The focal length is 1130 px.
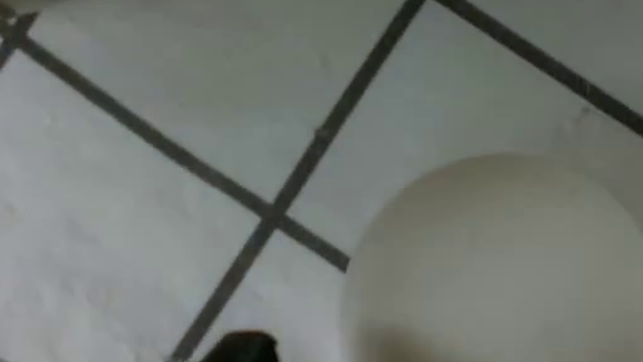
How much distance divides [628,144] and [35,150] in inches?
3.13

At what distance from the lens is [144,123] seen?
15.6 centimetres

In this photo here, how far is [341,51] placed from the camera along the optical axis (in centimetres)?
15.0

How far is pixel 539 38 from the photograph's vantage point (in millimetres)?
144

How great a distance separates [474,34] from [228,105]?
0.034 metres

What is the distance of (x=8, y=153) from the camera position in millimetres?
161

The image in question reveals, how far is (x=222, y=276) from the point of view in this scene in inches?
6.06

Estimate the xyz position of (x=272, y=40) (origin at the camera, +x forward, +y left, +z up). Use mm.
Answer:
(152, 7, 19)

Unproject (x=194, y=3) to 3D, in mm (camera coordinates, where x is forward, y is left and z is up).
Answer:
(155, 17, 24)

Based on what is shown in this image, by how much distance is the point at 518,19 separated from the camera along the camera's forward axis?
145 mm

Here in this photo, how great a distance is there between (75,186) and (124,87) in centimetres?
1.5

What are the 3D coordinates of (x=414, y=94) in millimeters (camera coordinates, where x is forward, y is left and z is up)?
(148, -12, 11)

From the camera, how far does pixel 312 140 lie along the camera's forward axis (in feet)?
0.496

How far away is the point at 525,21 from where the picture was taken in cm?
14.5

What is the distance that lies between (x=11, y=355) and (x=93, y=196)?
2.4 cm

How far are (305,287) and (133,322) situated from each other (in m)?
0.024

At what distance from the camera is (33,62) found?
0.160 metres
